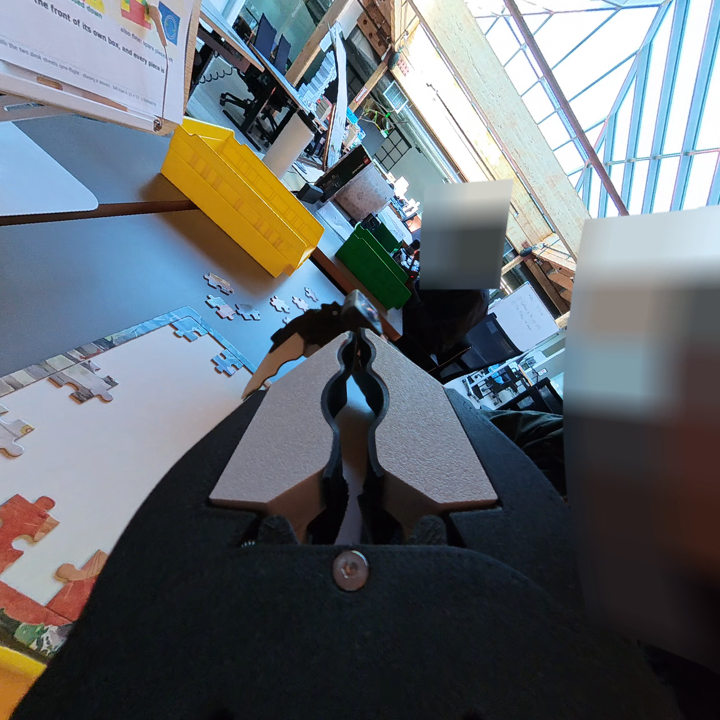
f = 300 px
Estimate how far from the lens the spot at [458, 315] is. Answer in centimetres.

120

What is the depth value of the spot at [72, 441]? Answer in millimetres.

230

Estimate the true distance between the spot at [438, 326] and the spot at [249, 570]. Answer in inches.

49

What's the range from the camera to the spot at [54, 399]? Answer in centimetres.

24

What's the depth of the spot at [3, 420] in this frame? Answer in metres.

0.21

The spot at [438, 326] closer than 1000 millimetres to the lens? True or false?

False.

